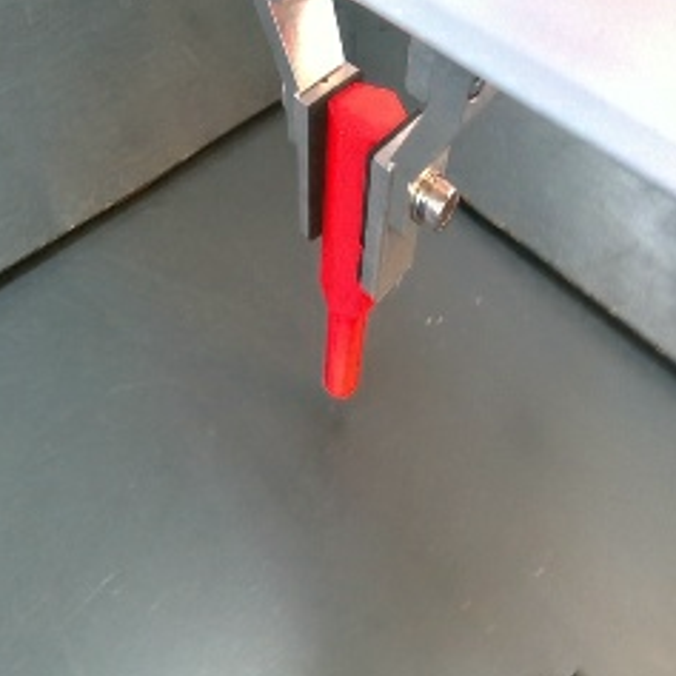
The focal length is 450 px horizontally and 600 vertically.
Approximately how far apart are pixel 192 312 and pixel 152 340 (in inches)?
0.89

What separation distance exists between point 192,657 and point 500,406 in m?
0.155

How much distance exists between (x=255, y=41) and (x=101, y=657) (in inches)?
11.10

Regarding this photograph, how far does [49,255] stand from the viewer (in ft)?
0.798

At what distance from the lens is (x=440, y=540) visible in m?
0.184

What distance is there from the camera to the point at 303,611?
168 millimetres

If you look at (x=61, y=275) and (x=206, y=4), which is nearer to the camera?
(x=61, y=275)

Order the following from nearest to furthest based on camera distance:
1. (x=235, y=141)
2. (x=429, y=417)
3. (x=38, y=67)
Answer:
(x=429, y=417) < (x=38, y=67) < (x=235, y=141)

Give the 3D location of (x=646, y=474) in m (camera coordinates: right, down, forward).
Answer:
(0.138, 0.046, 0.203)

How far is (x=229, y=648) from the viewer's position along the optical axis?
6.31 inches

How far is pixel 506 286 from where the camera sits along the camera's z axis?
9.95 inches

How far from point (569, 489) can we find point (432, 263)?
0.367 feet

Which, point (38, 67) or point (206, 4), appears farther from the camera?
point (206, 4)

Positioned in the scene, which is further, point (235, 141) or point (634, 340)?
point (235, 141)

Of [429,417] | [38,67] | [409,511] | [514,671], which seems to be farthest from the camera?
[38,67]

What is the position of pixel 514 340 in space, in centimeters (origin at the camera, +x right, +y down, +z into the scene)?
(9.2, 0.1, 23.5)

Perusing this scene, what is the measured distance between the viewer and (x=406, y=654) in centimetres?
16.3

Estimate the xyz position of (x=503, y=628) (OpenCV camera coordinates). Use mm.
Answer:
(62, 82, 170)

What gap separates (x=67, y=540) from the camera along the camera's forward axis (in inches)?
6.82

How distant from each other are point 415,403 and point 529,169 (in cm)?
12.9

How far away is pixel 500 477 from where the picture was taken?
0.198 meters

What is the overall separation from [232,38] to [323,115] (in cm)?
20.7

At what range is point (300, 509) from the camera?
18.6 cm
